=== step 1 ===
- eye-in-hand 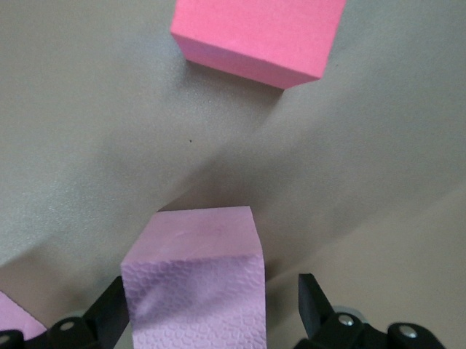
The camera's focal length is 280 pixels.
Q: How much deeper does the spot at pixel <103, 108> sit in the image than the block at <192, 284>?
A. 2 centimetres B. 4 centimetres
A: B.
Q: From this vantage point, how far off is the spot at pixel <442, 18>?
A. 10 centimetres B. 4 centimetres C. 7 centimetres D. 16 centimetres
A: D.
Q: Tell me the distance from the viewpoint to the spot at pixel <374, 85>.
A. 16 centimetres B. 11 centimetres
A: A.
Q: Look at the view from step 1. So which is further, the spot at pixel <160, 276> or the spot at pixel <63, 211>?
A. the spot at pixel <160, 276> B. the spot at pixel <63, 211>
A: B.
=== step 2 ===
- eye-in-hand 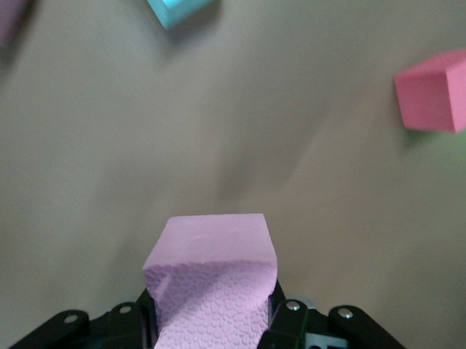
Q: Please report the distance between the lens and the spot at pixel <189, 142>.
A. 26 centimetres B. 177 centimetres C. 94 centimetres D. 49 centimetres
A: A.
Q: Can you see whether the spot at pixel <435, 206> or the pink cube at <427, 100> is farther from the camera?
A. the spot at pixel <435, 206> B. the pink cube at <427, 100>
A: A.
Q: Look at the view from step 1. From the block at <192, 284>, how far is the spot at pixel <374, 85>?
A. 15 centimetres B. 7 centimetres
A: A.
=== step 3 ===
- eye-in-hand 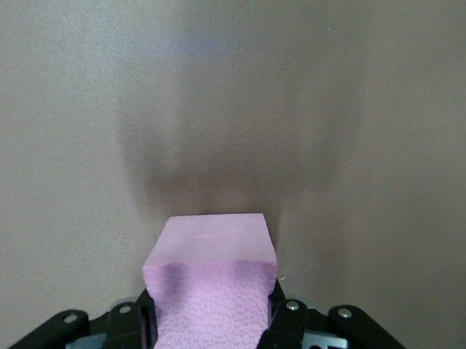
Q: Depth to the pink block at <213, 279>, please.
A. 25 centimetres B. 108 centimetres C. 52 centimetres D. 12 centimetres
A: D.
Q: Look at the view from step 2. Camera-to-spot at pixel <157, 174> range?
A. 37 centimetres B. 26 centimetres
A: B.
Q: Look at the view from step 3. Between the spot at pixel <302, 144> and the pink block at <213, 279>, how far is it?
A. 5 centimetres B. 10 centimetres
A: B.
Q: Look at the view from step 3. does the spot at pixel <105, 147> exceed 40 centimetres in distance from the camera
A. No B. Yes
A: A.
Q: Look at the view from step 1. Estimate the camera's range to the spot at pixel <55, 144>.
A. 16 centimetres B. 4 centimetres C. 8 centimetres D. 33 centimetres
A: A.
